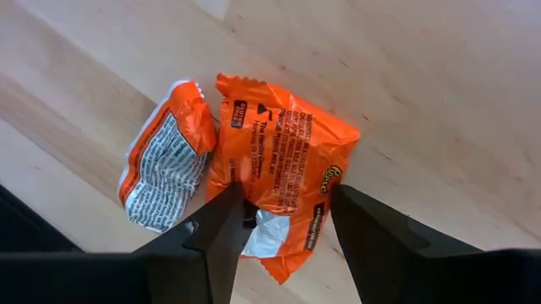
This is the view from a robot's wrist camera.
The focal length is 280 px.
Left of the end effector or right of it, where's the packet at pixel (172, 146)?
I'd say left.

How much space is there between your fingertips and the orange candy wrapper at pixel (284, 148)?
It's 0.027 m.

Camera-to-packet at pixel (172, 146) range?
It's roughly 0.100 m from the lens.

